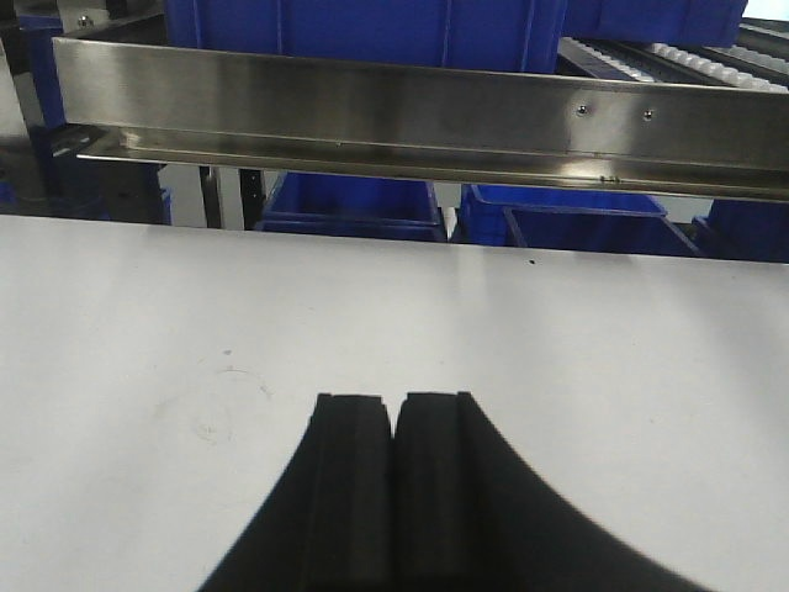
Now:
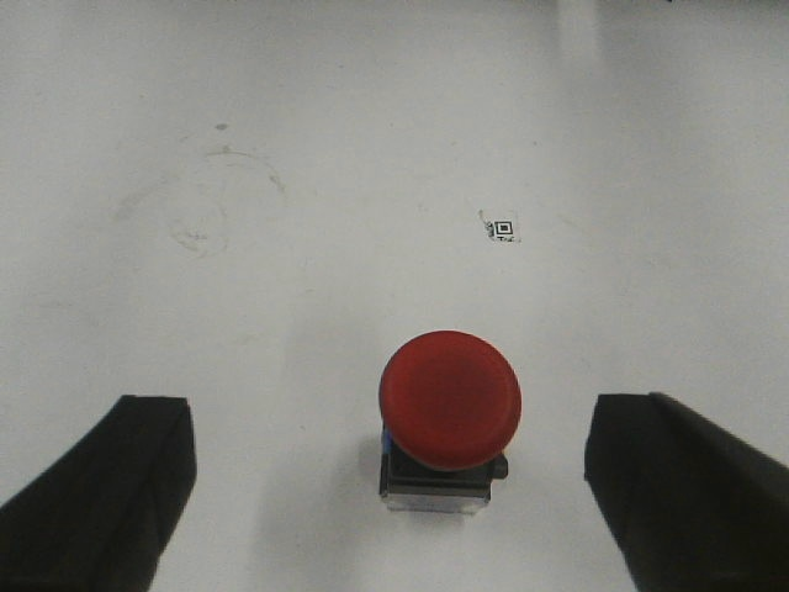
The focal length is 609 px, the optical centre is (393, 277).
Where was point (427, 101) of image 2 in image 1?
[369, 333]
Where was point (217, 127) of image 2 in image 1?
[224, 352]
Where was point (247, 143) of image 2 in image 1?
[245, 363]
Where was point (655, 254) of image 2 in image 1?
[519, 438]
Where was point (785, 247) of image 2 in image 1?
[603, 432]
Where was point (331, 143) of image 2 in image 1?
[303, 363]
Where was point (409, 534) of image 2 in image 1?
out of view
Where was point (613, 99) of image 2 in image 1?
[493, 331]
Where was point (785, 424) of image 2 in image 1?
hidden
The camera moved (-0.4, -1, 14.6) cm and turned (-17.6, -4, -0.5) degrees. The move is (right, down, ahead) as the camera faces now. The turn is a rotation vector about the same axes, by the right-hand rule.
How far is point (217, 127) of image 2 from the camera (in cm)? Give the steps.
Match in image 1: (224, 352)
Lens distortion: small
With the camera's turn undone = (224, 352) rotated by (17.6, 4, 0.5) degrees = (268, 162)
Parallax in x = 268 - 217 = 51 px
Pixels from centre = 268 - 393 = -125 px
Depth = (focal length * move right - pixels from centre * move ahead) / parallax = (609 * (-0.4) - (-125) * 14.6) / 51 = (-243.6 - (-1825)) / 51 = 1581.4 / 51 = 31.0 cm
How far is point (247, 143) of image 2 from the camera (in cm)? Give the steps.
Match in image 1: (245, 363)
Lens distortion: small
With the camera's turn undone = (245, 363) rotated by (17.6, 4, 0.5) degrees = (289, 173)
Parallax in x = 289 - 247 = 42 px
Pixels from centre = 289 - 393 = -104 px
Depth = (focal length * move right - pixels from centre * move ahead) / parallax = (609 * (-0.4) - (-104) * 14.6) / 42 = (-243.6 - (-1518.4)) / 42 = 1274.8 / 42 = 30.4 cm
